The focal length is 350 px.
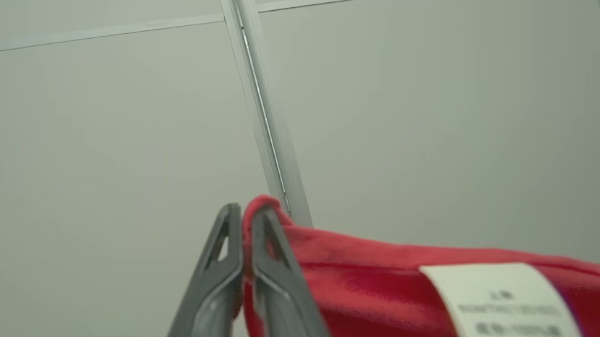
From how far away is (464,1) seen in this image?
963 millimetres

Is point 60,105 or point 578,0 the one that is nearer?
point 60,105

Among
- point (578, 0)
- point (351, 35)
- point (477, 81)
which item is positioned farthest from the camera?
point (578, 0)

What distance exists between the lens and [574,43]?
42.66 inches

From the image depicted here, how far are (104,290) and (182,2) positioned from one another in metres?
0.587

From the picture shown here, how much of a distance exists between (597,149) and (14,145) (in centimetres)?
140.9

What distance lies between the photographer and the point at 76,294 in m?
0.569

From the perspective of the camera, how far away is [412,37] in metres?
0.888

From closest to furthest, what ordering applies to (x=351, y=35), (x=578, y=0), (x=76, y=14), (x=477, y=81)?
1. (x=76, y=14)
2. (x=351, y=35)
3. (x=477, y=81)
4. (x=578, y=0)

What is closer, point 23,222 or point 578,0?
point 23,222

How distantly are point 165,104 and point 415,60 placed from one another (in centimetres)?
58.6

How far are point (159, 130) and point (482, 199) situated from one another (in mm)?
755

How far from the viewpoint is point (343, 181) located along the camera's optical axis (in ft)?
2.522

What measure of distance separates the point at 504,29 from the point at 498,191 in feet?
1.435

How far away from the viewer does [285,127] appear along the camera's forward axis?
73.8cm

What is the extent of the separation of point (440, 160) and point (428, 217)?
13.7 cm

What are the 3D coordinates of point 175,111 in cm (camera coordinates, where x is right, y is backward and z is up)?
(-24.5, -68.0, 11.5)

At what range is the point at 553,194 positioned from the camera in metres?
0.961

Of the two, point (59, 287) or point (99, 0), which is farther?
point (99, 0)

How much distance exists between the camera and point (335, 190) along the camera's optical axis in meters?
0.759

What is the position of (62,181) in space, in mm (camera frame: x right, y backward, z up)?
(-430, -587, -23)

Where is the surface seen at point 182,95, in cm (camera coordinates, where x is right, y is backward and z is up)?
(-23.5, -68.9, 14.8)

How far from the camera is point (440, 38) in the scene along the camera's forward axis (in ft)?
3.007
